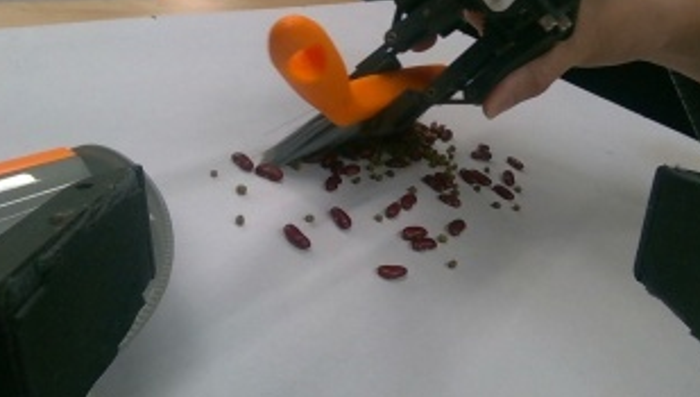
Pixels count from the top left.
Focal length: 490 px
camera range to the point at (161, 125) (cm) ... 30.5
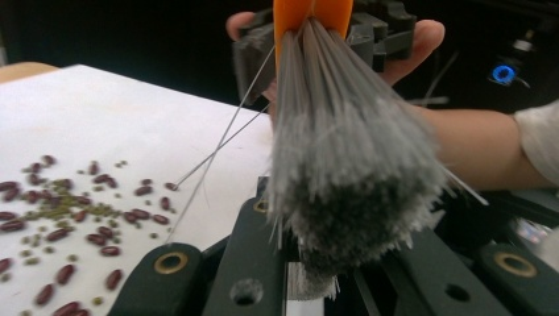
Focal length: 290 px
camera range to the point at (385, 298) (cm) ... 5.9
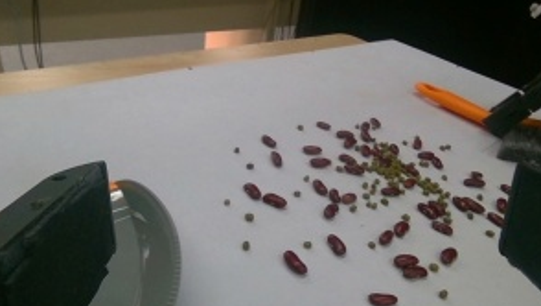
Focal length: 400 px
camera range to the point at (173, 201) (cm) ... 26.2
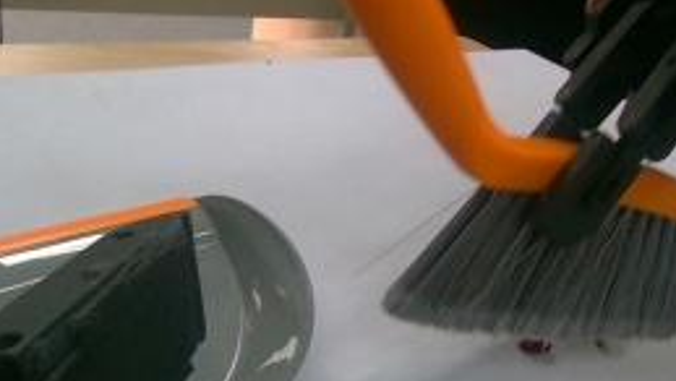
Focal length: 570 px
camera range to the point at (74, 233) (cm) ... 26.1
